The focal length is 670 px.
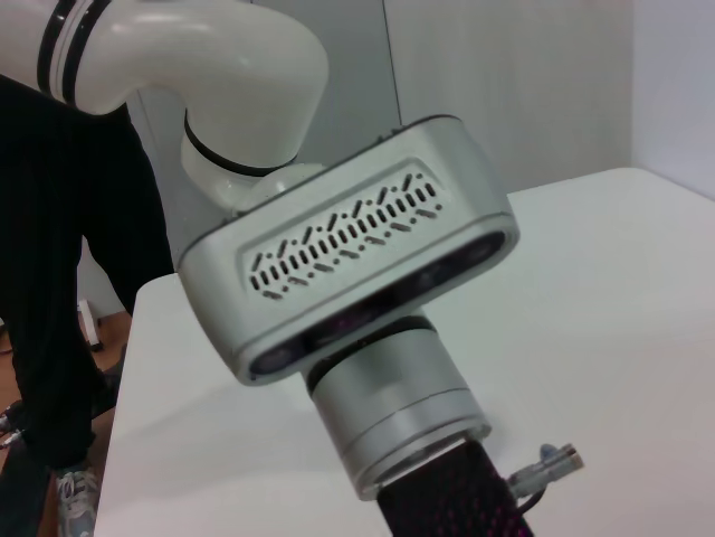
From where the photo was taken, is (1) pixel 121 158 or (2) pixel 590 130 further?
(1) pixel 121 158

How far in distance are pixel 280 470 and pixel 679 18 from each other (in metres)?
0.57

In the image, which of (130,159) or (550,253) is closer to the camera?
(550,253)

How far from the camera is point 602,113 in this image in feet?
3.30

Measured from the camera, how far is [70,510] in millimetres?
1503

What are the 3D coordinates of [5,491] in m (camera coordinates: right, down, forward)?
(-0.811, 0.498, 1.537)

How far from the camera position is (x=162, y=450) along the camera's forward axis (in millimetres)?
476

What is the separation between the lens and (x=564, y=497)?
1.251ft

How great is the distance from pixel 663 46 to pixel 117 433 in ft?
2.08

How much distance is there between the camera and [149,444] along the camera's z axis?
485mm

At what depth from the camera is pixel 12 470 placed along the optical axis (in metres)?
1.59

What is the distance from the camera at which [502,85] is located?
1365mm

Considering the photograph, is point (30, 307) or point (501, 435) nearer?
point (501, 435)

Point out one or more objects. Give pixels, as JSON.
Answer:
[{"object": "loose cable plug", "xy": [549, 461]}]

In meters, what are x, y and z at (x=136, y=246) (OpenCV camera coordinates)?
(-0.483, -0.051, 1.440)

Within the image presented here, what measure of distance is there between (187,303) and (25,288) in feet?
2.66

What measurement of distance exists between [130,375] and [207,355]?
0.210ft

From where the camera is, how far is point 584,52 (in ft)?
3.37
